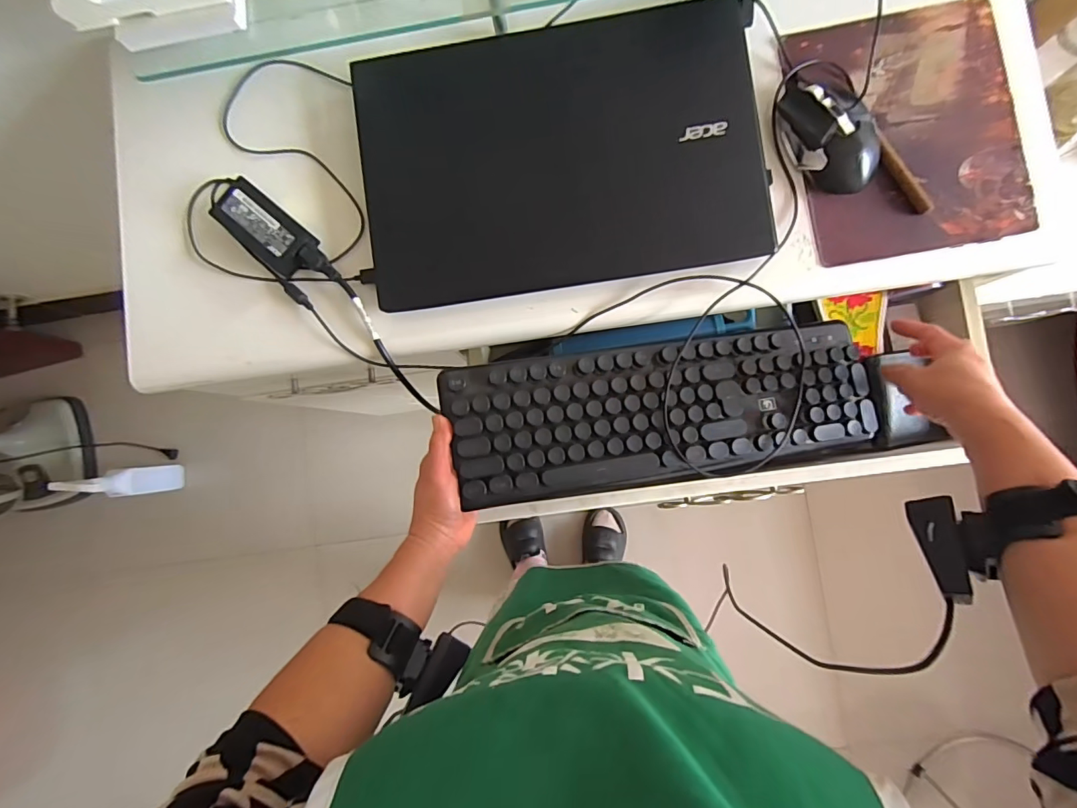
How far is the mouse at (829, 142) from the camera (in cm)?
43.9
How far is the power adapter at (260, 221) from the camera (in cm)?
47.5
